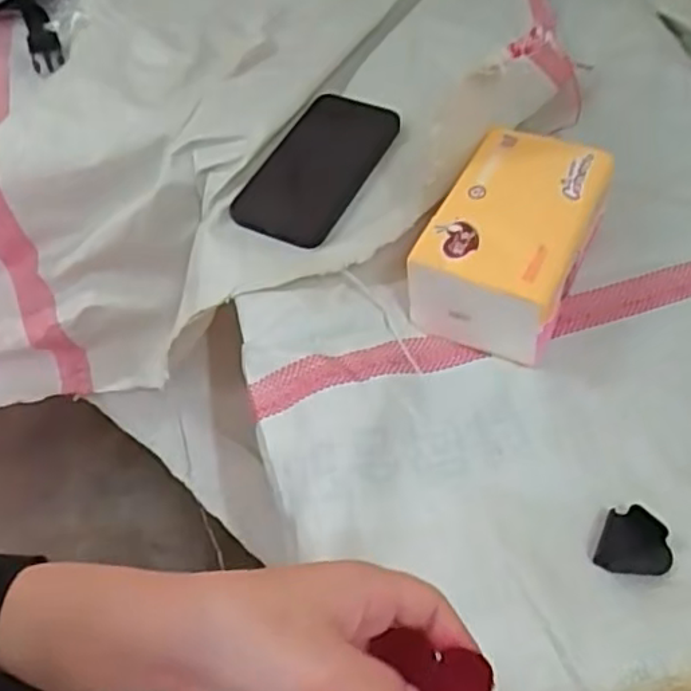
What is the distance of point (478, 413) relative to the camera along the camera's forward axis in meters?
0.479

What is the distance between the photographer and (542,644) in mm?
387

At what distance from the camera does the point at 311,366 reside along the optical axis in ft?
1.607

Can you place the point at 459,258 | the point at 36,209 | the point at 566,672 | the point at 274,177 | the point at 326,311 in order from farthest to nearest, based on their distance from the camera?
the point at 36,209
the point at 274,177
the point at 326,311
the point at 459,258
the point at 566,672

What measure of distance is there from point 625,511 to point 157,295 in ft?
1.484

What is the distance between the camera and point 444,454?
466 mm

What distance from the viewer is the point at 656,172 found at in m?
0.598

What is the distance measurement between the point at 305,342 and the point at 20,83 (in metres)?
0.442

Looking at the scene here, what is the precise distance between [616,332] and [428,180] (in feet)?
0.535

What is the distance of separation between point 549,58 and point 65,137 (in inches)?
16.21

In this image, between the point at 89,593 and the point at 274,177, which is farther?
the point at 274,177

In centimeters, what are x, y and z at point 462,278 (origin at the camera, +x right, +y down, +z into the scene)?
(7.1, -4.1, 46.2)

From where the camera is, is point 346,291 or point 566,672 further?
point 346,291

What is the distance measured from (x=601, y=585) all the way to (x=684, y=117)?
0.405 meters

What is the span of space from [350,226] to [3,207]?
1.069 feet

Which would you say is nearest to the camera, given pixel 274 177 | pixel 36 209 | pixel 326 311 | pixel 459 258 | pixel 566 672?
pixel 566 672

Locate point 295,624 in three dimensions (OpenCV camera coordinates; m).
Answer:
(-0.018, 0.098, 0.267)

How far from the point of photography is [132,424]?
0.779m

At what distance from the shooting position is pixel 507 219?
1.590 feet

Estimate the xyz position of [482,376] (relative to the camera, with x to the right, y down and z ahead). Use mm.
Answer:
(89, 20, 493)

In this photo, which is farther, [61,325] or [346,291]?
[61,325]

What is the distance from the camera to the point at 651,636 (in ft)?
1.263

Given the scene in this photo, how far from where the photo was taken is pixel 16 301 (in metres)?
0.712
